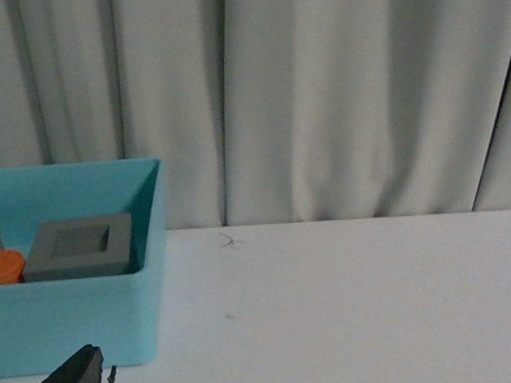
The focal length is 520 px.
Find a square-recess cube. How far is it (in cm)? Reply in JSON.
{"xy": [85, 246], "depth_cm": 47.9}
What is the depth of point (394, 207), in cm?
66.4
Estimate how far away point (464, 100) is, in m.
0.576
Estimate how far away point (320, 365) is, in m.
0.453
